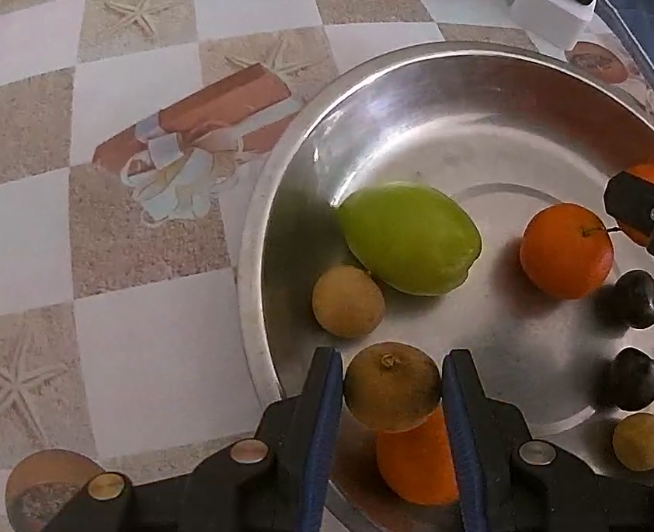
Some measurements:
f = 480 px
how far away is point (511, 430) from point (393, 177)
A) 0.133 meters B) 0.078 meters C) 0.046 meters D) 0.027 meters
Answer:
A
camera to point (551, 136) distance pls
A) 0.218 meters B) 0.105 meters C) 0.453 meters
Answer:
A
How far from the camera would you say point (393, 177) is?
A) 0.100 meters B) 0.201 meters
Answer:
B
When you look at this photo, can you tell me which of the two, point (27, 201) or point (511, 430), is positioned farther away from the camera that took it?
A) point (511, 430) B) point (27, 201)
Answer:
B
